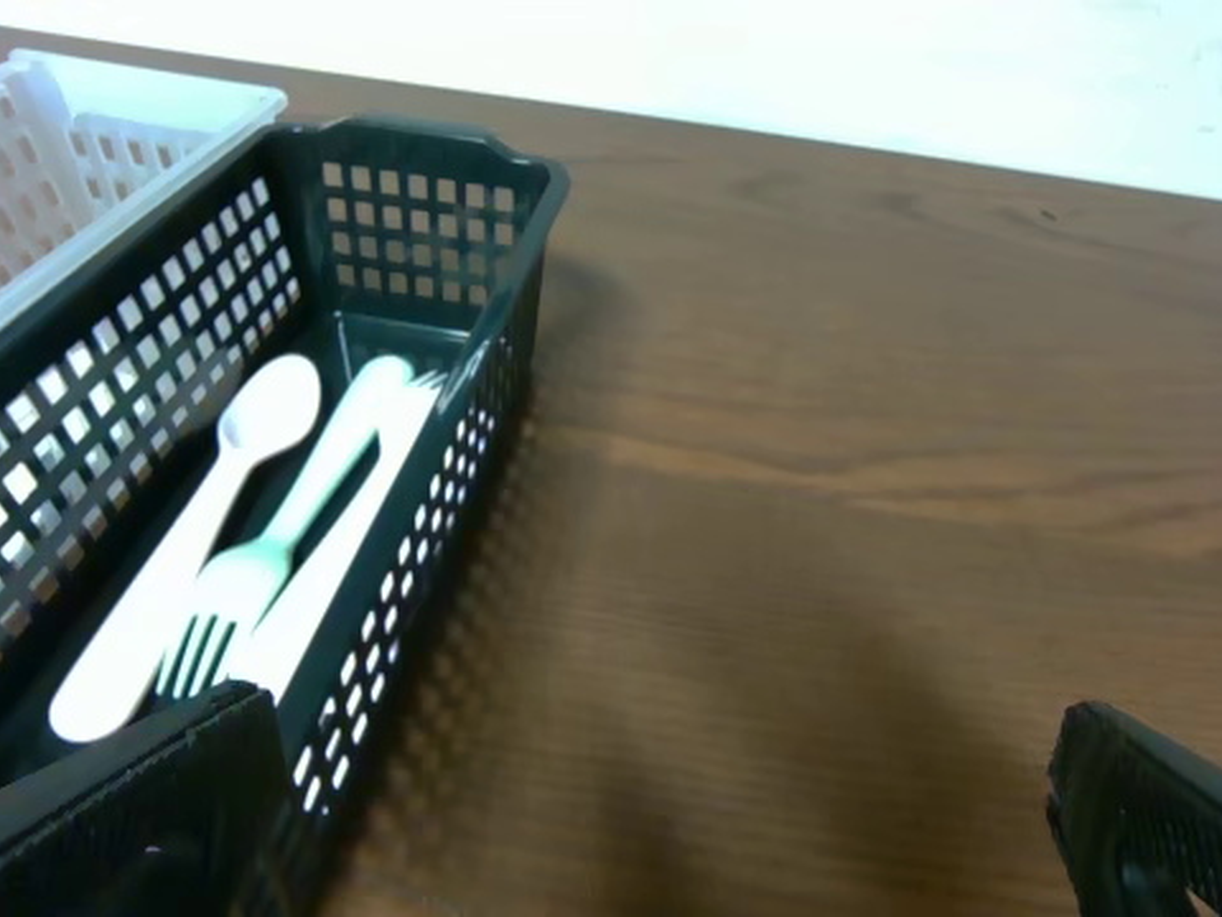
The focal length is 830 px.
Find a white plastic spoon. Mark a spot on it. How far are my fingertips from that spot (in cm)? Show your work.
Where the fingertips would meet: pixel (657, 758), depth ≈ 9.5 cm
White plastic spoon: pixel (268, 419), depth ≈ 31.2 cm
Ahead = object depth - fingertip depth = 31.2 - 9.5 = 21.7 cm
Right of the fingertips ≈ -14.8 cm
Down from the fingertips ≈ -4.9 cm
Total distance = √(ahead² + right² + down²) = √(21.7² + (-14.8)² + (-4.9)²) = 26.7 cm
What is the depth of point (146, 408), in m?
0.274
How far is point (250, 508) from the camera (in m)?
0.289
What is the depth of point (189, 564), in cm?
26.2
